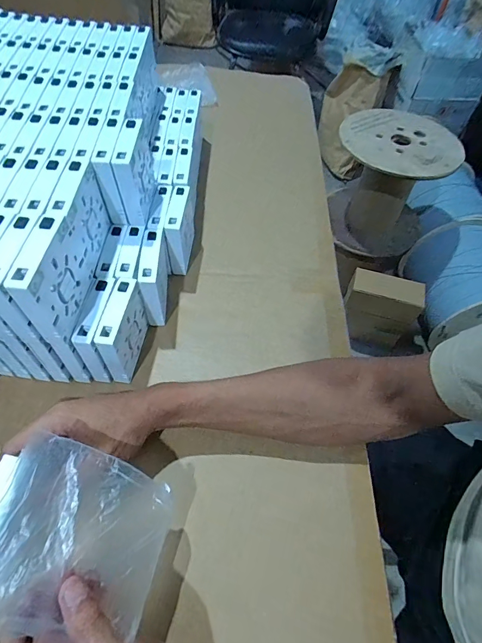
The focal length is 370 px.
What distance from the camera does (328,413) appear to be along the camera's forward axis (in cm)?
36.3

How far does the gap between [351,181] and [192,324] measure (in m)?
1.636

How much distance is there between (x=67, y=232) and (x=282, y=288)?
0.921 ft

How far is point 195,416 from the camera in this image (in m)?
0.361

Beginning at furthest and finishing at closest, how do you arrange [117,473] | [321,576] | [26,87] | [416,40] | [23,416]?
[416,40] → [26,87] → [23,416] → [321,576] → [117,473]

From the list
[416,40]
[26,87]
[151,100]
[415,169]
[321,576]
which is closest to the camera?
[321,576]

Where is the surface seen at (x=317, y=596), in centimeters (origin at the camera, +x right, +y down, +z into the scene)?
(6.6, 23.7, 32.3)

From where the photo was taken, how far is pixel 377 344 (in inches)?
52.42

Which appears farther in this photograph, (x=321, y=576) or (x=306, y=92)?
(x=306, y=92)

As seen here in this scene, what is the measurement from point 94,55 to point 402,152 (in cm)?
82.5

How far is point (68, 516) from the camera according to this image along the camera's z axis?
258 millimetres

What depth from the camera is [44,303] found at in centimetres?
31.9

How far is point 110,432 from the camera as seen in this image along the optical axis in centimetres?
33.4

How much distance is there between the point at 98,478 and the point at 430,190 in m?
1.402

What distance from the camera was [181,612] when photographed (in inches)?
13.20

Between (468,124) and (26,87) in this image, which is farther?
(468,124)

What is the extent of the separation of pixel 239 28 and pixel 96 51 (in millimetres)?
1943

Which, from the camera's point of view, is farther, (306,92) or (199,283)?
(306,92)

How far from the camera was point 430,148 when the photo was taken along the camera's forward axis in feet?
3.382

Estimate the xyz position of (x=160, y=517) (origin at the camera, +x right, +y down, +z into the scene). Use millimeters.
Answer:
(-63, 154, 293)

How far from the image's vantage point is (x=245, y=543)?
0.343 metres

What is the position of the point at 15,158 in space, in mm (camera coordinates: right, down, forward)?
(-230, -167, 382)

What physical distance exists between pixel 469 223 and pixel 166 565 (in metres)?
1.359
